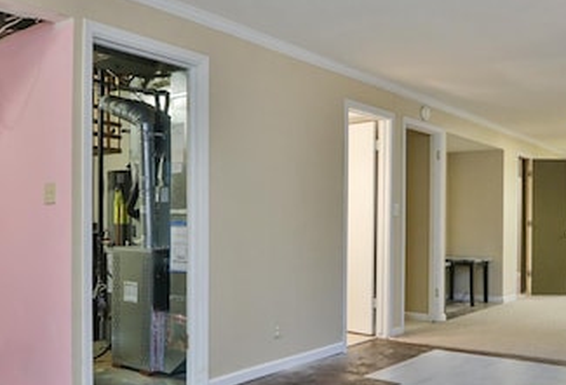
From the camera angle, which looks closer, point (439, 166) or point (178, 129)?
point (178, 129)

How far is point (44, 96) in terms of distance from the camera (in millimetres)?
3126

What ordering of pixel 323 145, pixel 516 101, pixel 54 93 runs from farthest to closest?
1. pixel 516 101
2. pixel 323 145
3. pixel 54 93

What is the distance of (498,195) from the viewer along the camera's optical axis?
812 centimetres

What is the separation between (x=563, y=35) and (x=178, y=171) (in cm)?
277

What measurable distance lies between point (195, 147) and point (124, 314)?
4.92 feet

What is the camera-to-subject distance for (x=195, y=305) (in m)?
3.52

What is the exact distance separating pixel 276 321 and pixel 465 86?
118 inches

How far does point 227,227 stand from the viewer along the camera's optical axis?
374 cm

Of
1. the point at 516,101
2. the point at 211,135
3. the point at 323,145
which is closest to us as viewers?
the point at 211,135

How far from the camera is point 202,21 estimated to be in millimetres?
3649

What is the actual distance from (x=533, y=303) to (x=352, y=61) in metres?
5.06

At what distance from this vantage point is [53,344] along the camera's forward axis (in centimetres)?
298

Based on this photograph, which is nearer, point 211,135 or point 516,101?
point 211,135

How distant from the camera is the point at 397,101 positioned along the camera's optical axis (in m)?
5.60

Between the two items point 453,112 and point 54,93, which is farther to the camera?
point 453,112

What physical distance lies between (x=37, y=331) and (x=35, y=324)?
0.04m

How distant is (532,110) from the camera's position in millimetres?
6738

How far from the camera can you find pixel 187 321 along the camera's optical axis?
11.7 ft

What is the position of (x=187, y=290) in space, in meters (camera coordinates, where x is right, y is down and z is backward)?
(-0.61, 0.62, -3.61)

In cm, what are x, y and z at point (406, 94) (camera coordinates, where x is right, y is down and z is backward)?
(120, -93, -570)

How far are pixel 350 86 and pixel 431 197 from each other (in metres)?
1.99

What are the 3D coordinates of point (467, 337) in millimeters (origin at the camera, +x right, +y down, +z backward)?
(1765, 1388, -5458)
